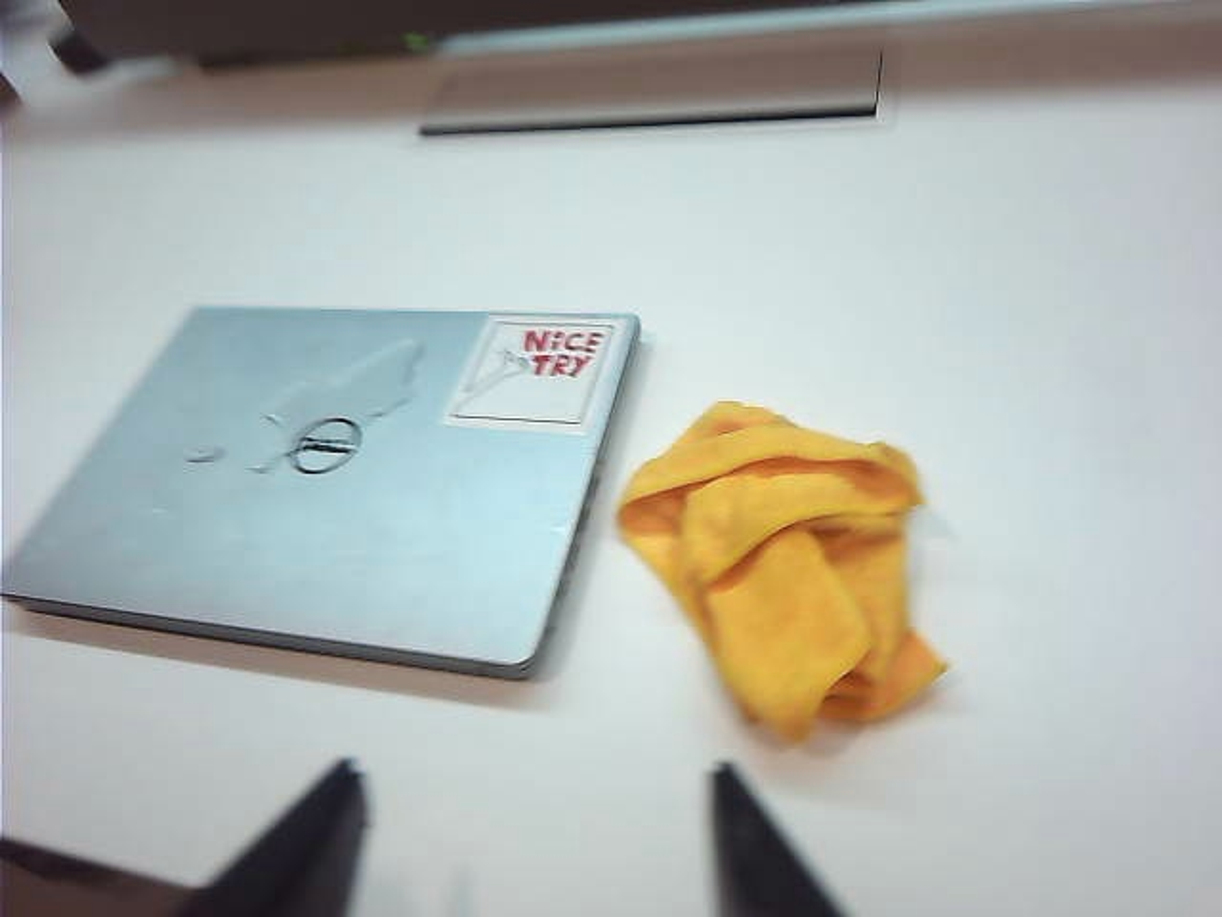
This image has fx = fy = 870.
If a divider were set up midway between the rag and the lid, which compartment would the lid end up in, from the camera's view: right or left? left
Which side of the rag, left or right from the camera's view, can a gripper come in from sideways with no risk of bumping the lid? right
